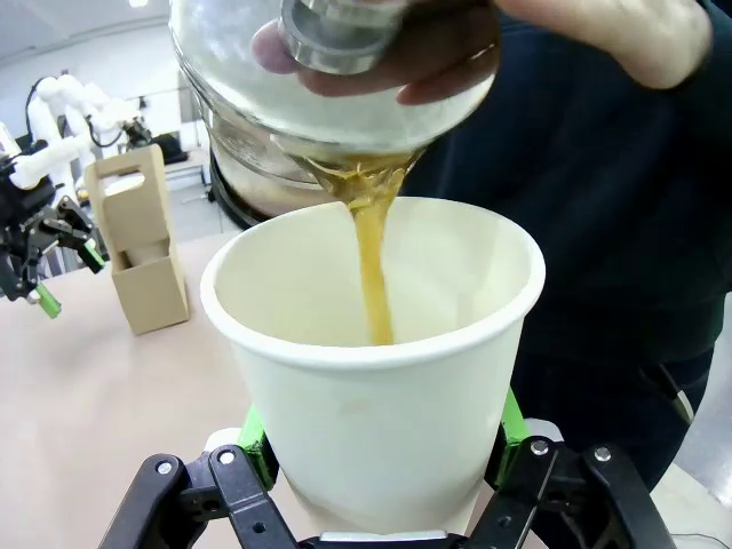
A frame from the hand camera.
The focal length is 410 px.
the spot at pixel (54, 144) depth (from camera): 31.5 centimeters.
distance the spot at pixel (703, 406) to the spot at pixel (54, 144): 214.4 centimeters.
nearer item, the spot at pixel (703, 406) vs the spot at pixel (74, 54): The spot at pixel (703, 406).
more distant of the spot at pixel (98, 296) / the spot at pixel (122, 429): The spot at pixel (98, 296).
